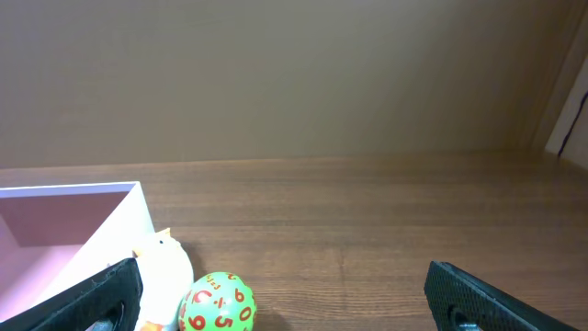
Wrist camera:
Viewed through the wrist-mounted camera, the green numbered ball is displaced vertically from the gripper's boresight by 12.8 cm down.
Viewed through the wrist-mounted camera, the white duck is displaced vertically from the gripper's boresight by 13.3 cm down.
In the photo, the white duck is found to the left of the gripper.
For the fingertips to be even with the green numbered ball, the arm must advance 9.7 cm.
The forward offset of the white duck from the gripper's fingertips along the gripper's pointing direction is 13.2 cm.
